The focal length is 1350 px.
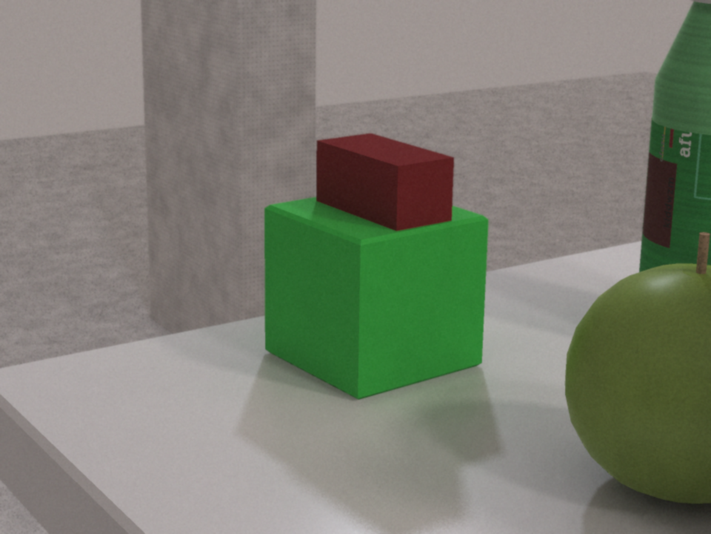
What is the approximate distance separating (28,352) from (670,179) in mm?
2605

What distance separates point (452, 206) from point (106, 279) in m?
3.042

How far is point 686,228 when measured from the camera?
0.431 meters

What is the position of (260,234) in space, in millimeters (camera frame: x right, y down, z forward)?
(-190, -64, 2705)

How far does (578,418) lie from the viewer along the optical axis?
1.123 ft

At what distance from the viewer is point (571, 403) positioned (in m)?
0.345

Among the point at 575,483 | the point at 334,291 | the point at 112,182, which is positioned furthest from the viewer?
the point at 112,182

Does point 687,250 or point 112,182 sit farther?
point 112,182

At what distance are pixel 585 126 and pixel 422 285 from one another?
502.6 centimetres

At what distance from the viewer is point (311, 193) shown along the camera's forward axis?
274.8cm

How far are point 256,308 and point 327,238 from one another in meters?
2.348

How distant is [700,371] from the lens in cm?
31.8

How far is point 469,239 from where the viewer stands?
0.421m

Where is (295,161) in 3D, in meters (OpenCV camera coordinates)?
(-0.121, -0.211, 2.706)

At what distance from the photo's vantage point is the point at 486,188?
171.30 inches

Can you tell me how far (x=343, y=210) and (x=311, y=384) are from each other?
5.5 cm

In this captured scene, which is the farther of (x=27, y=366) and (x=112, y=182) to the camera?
(x=112, y=182)

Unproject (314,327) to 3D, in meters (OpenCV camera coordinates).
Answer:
(-0.013, 0.019, 0.421)

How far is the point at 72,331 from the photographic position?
9.931ft

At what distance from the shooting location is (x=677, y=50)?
0.428 metres

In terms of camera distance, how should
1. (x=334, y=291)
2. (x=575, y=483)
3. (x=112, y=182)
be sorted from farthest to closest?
(x=112, y=182) → (x=334, y=291) → (x=575, y=483)

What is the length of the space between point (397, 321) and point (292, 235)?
4.3 centimetres
